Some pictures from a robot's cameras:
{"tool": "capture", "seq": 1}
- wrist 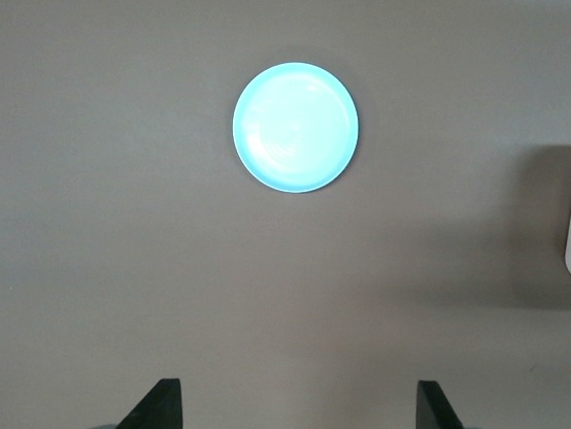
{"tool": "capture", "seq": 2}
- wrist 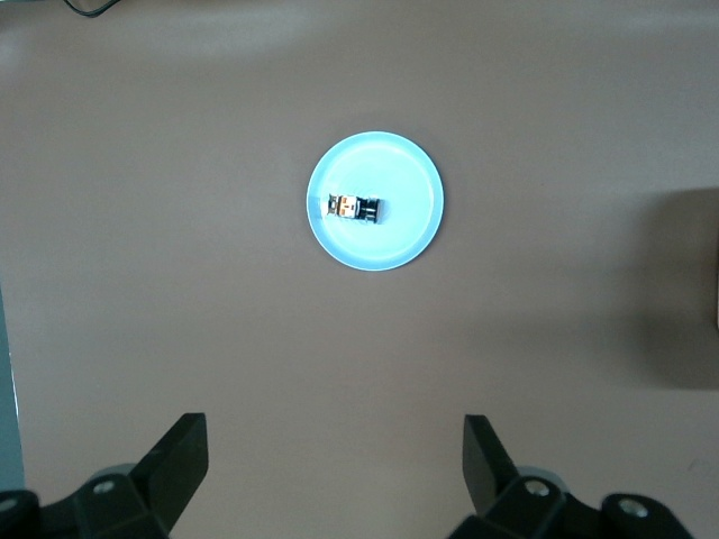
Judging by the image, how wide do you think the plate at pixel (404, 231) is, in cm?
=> 18.7 cm
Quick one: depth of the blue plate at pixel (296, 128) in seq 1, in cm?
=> 59.8 cm
